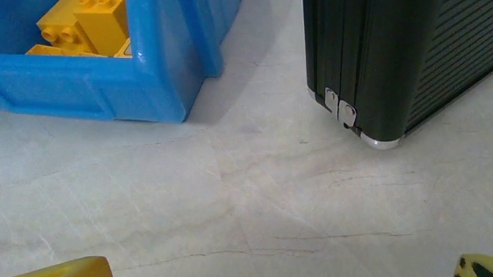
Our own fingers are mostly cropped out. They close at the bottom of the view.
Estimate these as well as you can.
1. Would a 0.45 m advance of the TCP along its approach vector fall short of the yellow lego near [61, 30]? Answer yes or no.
No
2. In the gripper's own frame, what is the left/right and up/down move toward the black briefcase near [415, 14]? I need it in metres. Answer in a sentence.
Move the gripper 0.044 m to the right and 0.061 m up.
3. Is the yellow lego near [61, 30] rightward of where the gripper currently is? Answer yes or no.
No
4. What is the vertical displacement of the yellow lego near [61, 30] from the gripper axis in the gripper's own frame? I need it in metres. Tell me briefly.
Approximately 0.038 m up.
